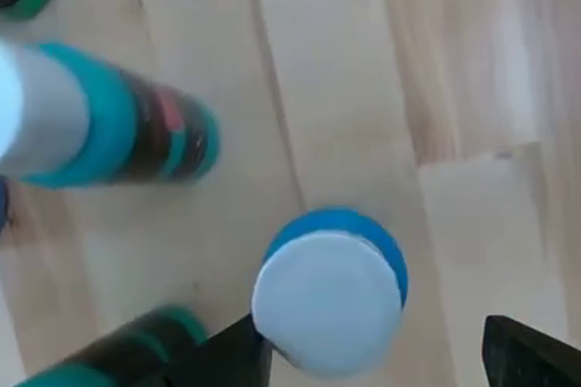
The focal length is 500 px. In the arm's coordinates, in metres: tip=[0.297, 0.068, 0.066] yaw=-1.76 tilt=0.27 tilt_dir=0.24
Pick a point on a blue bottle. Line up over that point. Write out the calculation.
Blue bottle: pixel (332, 299)
Going straight down, the gripper lands at: (381, 333)
Gap right in the picture ≈ -0.008 m
Gap up in the picture ≈ 0.012 m
Picture right, in the arm's axes = (cos(yaw), sin(yaw)) = (cos(-1.76), sin(-1.76)) = (-0.188, -0.982)
Picture up, in the arm's axes = (-sin(yaw), cos(yaw)) = (0.982, -0.188)
Move = gap right * picture right + gap up * picture up = -0.008 * (-0.188, -0.982) + 0.012 * (0.982, -0.188) = (0.013, 0.006) m
Target = tip + move = (0.297, 0.068) + (0.013, 0.006) = (0.310, 0.074) m
Length of the move = sqrt(0.013^2 + 0.006^2) = 0.014 m
Lined up before moving (within 0.02 m)? 0.014 < 0.02, so yes
